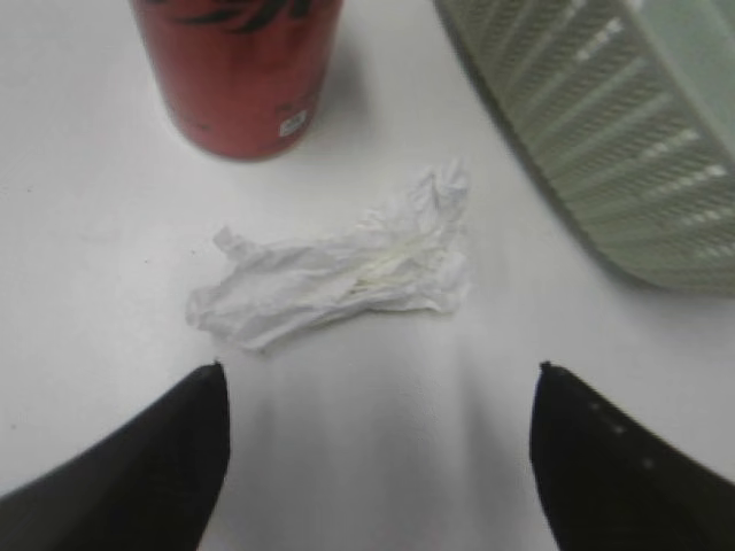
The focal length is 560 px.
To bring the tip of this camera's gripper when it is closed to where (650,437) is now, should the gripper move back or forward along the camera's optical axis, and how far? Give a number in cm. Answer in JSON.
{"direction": "back", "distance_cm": 3.2}

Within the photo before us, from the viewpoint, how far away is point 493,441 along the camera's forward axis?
0.20m

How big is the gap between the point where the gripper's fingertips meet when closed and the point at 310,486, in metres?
0.08

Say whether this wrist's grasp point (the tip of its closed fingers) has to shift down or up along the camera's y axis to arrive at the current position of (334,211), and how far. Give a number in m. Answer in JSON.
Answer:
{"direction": "up", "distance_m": 0.050}

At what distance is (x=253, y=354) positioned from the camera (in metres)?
0.19

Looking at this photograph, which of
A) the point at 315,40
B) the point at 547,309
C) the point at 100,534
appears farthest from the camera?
the point at 547,309

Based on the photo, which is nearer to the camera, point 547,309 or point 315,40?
point 315,40

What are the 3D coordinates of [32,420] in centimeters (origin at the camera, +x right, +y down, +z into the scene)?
(-10.2, 4.9, 17.1)

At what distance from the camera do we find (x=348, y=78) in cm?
21.6

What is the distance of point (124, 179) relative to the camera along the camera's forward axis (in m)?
0.19

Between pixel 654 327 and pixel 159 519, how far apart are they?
0.20 m

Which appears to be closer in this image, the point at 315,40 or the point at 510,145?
the point at 315,40

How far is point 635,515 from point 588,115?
129 mm

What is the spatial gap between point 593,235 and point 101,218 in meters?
0.17

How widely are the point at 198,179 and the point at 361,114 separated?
65mm

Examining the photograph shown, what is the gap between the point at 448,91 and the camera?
224 millimetres

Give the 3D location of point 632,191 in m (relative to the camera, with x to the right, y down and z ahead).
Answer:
(0.081, -0.021, 0.176)

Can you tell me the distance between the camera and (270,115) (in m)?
0.17

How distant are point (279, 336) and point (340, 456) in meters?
0.04

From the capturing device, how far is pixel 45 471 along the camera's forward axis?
169mm

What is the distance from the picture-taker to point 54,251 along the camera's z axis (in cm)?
18.2

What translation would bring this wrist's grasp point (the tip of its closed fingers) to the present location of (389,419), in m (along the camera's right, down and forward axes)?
(0.004, 0.023, 0.075)

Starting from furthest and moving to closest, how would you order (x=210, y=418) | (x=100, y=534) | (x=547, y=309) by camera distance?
(x=547, y=309) > (x=210, y=418) > (x=100, y=534)

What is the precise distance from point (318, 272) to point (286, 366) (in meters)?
0.03

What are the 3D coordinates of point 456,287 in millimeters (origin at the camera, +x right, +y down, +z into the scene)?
(32, 11, 208)

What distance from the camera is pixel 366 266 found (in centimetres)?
19.8
